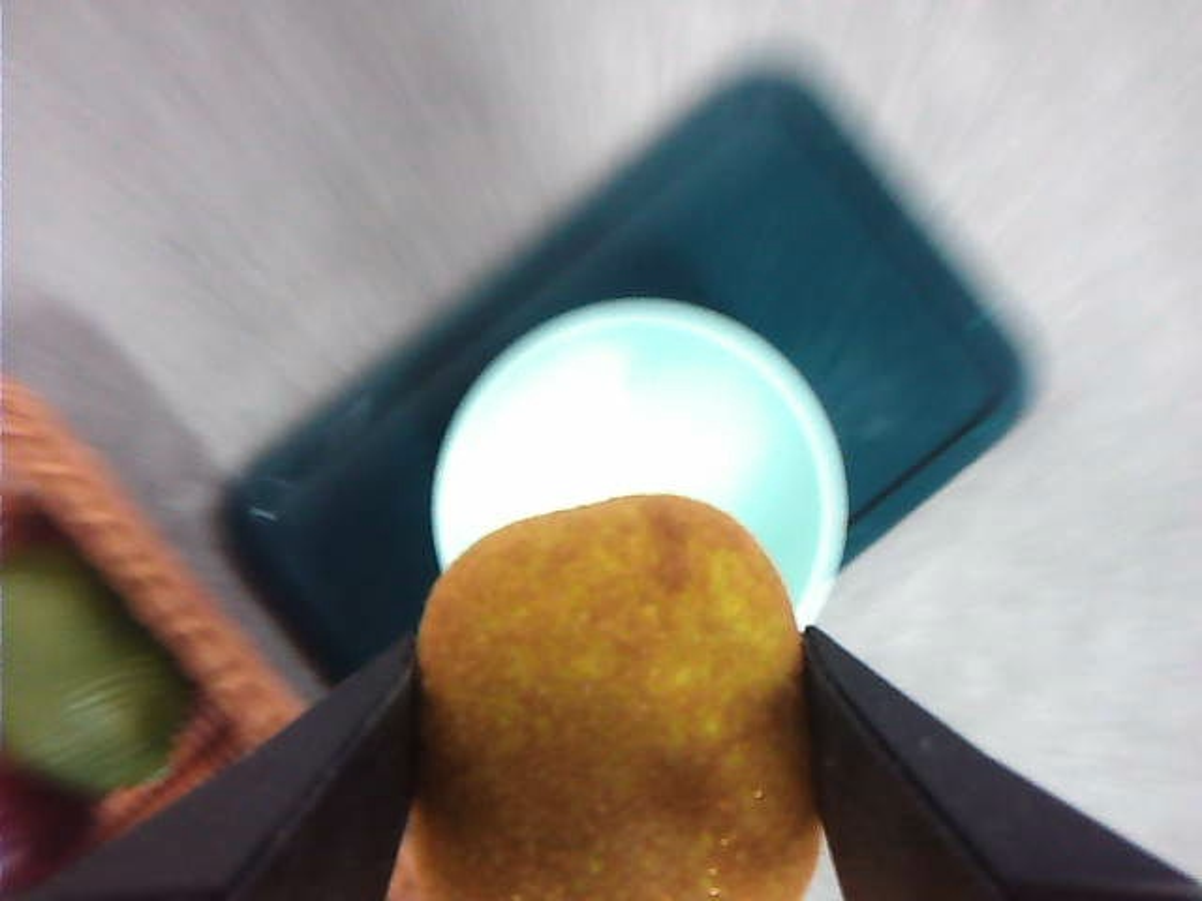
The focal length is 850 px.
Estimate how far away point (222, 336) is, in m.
0.30
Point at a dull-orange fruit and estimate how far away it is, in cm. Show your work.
Pixel: (615, 742)
Edge pixels: (423, 698), (801, 698)
Apparent span = 801 - 423 = 378 px
Real span ≈ 4.8 cm
Depth = focal length × real span / apparent span = 850 × 4.8 / 378 = 10.8 cm
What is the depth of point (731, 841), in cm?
10.1
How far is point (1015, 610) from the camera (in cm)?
30.7
